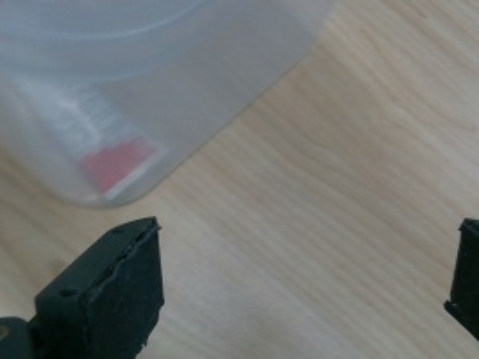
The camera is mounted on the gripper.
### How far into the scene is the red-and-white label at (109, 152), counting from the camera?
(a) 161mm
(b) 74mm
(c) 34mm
a

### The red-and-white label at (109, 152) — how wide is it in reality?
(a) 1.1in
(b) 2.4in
a

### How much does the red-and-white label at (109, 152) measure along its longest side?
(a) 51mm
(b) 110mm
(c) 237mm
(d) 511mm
a

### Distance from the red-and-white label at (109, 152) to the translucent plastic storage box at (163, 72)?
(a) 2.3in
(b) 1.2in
a

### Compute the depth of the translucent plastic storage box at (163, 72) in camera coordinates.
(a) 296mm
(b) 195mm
b

